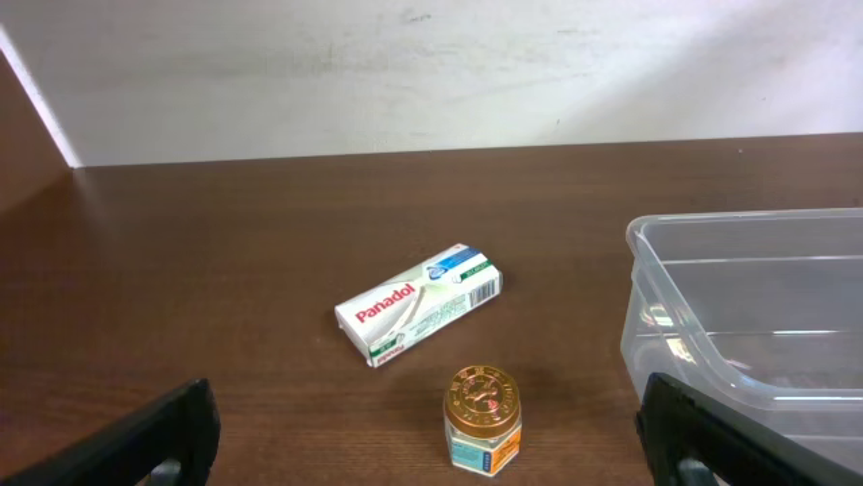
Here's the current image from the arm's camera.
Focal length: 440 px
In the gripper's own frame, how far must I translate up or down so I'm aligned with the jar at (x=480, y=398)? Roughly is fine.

down 10 cm

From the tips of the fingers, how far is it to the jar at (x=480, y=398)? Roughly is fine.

14 cm

